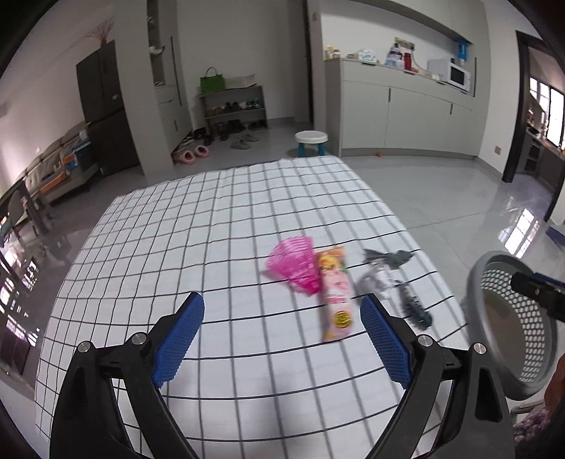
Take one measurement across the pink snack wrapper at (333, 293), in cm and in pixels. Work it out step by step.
True span ≈ 3.0 cm
Opposite edges: (323, 294), (350, 292)
Span in pixels = √((350 - 323)² + (294 - 292)²) = 27 px
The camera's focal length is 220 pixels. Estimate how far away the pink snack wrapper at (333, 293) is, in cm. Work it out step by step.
Distance from the camera = focal length · true span / span in pixels = 220 · 3.0 / 27 = 24.4 cm
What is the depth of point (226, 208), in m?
0.410
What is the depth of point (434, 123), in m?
1.467
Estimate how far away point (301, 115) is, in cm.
271.8
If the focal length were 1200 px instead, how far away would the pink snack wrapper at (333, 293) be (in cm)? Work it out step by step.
Distance from the camera = focal length · true span / span in pixels = 1200 · 3.0 / 27 = 133.3 cm
